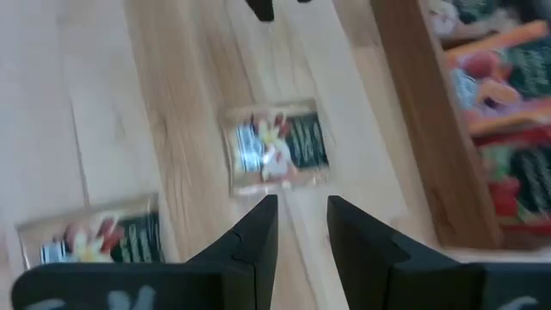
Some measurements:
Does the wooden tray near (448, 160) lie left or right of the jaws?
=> right
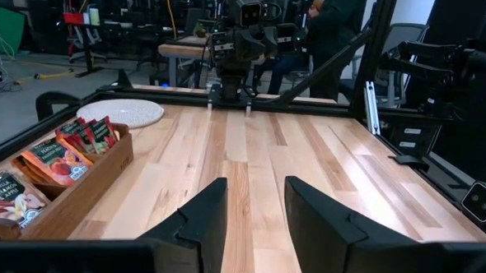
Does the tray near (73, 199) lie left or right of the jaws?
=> left
